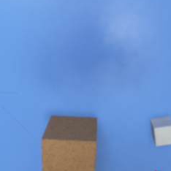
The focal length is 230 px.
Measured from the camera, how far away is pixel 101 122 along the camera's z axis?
27.4 cm

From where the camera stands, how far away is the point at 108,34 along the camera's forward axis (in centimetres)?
23.7

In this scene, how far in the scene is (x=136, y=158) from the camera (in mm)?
289

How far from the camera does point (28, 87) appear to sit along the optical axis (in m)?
0.264

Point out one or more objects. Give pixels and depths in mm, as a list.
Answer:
- box (69, 161): 236 mm
- block (163, 131): 247 mm
